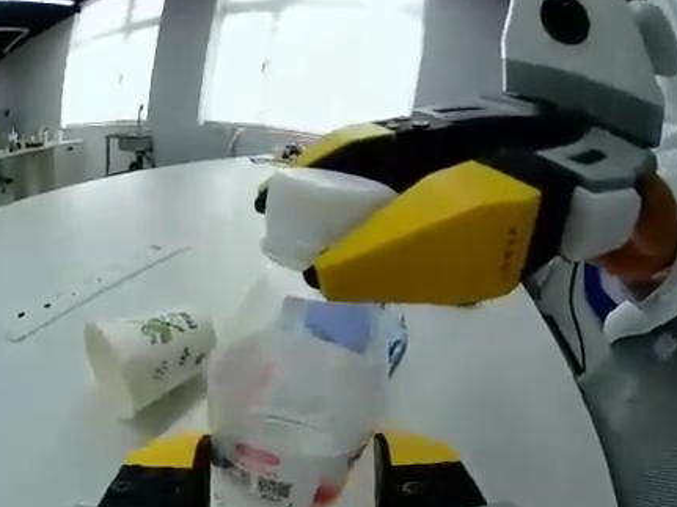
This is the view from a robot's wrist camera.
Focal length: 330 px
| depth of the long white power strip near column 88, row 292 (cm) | 28.8 |
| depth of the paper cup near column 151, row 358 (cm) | 16.8 |
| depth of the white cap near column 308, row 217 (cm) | 6.8 |
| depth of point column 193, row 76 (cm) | 244.3 |
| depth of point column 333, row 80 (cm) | 228.6 |
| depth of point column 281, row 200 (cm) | 7.1 |
